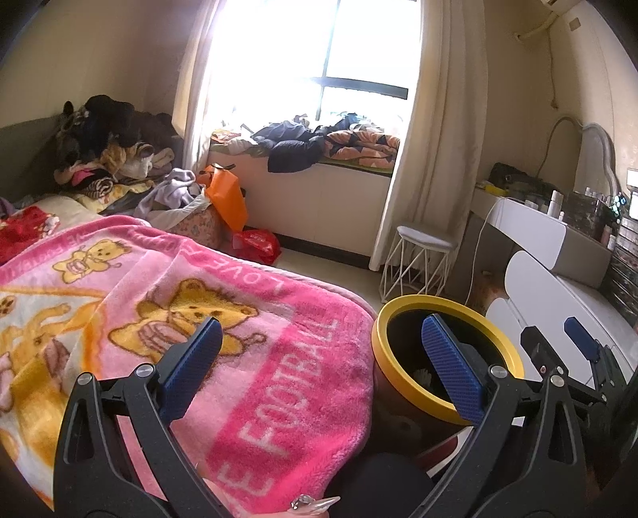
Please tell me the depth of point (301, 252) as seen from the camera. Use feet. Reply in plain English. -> The distance from the camera to point (301, 252) is 5.8 feet.
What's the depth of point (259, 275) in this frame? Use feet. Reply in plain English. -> Point (259, 275) is at a depth of 1.5 feet.
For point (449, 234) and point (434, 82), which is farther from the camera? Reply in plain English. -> When point (449, 234) and point (434, 82) are compared by camera distance, the farther is point (449, 234).
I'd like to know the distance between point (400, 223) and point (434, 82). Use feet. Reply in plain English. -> Going straight from point (400, 223) to point (434, 82) covers 2.8 feet.
